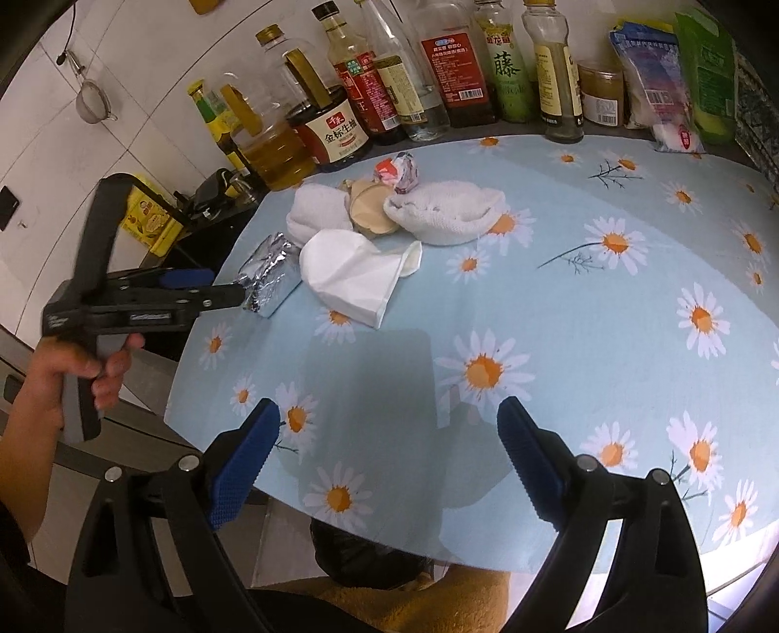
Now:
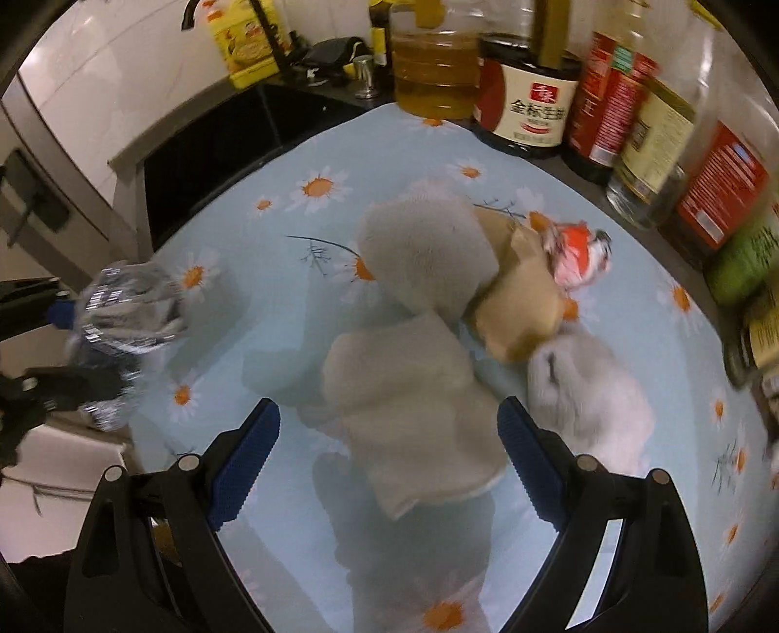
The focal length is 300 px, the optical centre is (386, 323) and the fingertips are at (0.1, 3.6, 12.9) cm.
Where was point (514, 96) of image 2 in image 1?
[323, 134]
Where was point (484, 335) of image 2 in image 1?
[367, 227]
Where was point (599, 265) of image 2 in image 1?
[407, 166]
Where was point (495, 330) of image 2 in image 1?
[370, 221]
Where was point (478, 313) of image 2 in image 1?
[354, 218]
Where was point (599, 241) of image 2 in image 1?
[398, 157]
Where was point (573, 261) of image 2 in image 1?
[387, 174]
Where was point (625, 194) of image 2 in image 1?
[419, 128]
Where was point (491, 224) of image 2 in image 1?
[341, 191]
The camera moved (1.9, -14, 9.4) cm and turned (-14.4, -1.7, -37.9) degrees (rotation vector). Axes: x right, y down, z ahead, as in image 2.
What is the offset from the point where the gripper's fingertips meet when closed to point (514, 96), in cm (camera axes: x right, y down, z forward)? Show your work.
Same point in image 1: (323, 134)
Lens distortion: too large to triangulate
Estimated depth ≈ 18.1 cm
Right of the camera ≈ 10.8 cm
Down from the camera ≈ -19.2 cm
Offset = (right, down, depth) - fingertips = (10.8, -19.2, 18.1) - (0.1, 3.6, 12.9) = (10.7, -22.8, 5.2) cm
Between the fingers? no
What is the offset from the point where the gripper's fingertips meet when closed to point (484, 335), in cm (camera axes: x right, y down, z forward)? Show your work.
Same point in image 1: (367, 227)
Lens distortion: small
With the camera's turn undone = (367, 227) rotated by (14.4, 1.7, 37.9) degrees = (470, 153)
Parallax in y = 153 - 335 = -182 px
Pixels from centre = 153 - 323 = -170 px
Depth = (focal length * move down - pixels from centre * move ahead) / parallax = (300 * (-14) - (-170) * 9.4) / (-182) = (-4200 - (-1598)) / (-182) = -2602 / (-182) = 14.3 cm
Right of the camera ≈ 4.9 cm
Down from the camera ≈ 0.6 cm
Offset = (right, down, depth) - fingertips = (4.9, 0.6, 14.3) - (0.1, 3.6, 12.9) = (4.8, -3.0, 1.4) cm
Between the fingers? no
